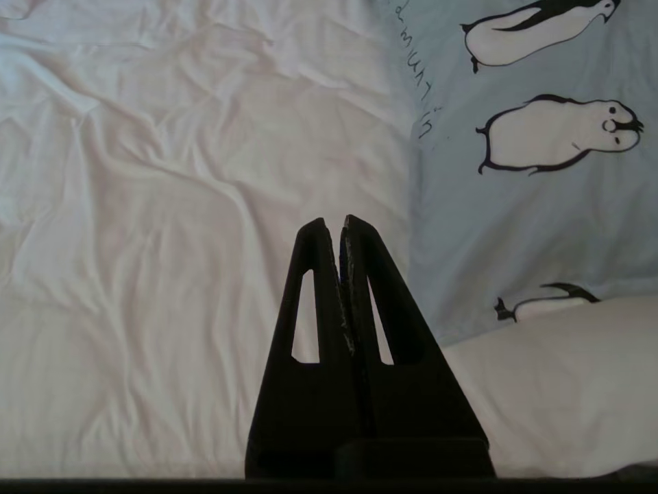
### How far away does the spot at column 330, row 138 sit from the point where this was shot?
Somewhere near 20.8 in.

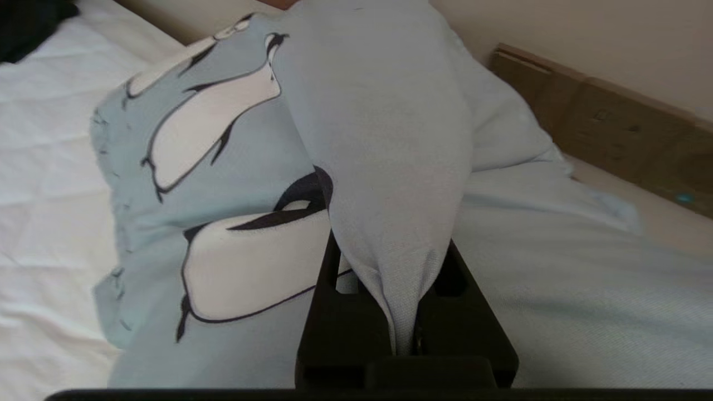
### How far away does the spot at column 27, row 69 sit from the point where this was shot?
Somewhere near 25.4 in.

